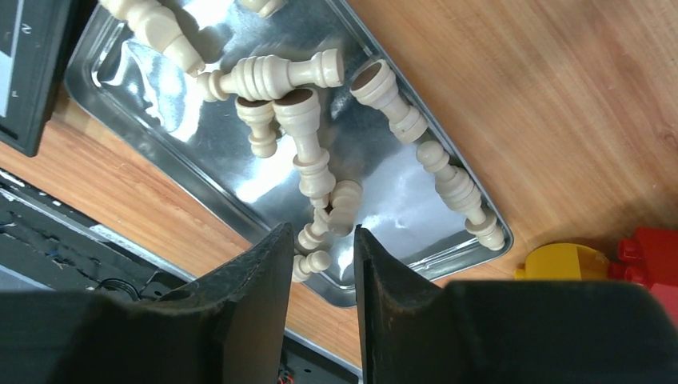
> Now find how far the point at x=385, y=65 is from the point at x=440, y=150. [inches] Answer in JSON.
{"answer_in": 1.6}
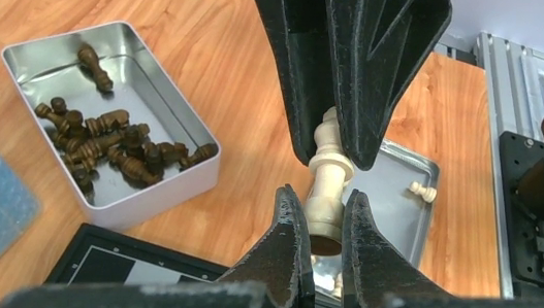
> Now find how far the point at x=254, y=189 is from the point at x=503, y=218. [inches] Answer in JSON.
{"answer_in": 10.8}
